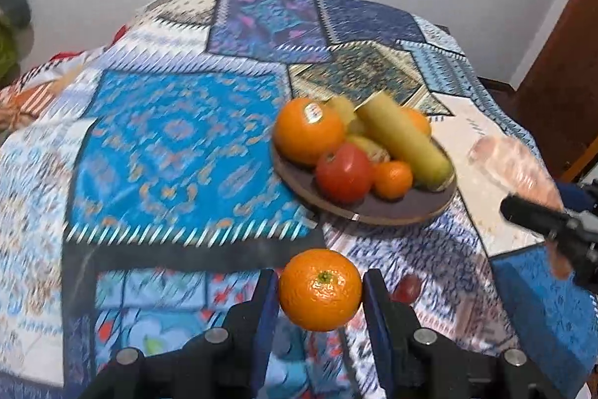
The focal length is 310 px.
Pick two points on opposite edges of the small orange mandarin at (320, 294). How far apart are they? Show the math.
Physical span ≈ 3.3 cm
Opposite edges: (320, 248), (320, 332)
Span in the image = 332 - 248 = 84 px
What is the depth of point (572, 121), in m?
1.410
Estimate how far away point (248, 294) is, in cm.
20.8
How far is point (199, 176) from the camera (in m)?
0.252
